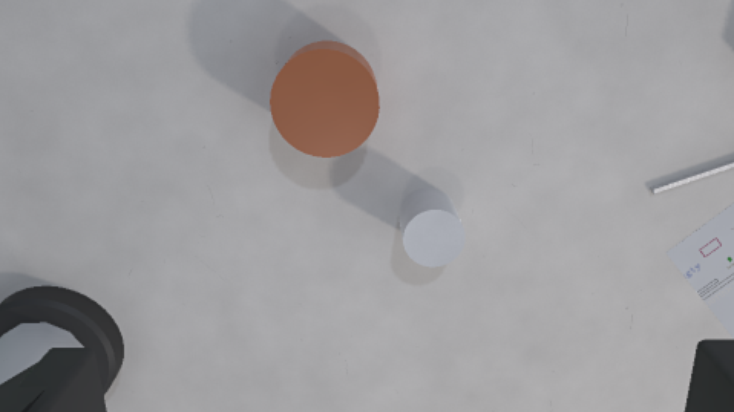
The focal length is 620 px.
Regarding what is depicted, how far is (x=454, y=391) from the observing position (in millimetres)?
452

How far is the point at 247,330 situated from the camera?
431 mm

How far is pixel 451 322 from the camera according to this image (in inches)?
17.01

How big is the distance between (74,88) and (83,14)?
0.04m

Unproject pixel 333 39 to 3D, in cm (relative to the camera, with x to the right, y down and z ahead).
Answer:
(-1.9, -9.7, 36.4)

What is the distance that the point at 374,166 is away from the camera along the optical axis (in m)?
0.39

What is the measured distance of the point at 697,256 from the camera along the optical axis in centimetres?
41.7

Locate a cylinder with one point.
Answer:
(325, 100)

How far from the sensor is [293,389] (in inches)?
17.68

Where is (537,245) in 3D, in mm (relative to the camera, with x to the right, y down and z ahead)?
(114, 27, 413)

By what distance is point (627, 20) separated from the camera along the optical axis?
14.27 inches

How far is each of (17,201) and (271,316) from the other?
0.17 metres

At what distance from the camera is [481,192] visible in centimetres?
39.9
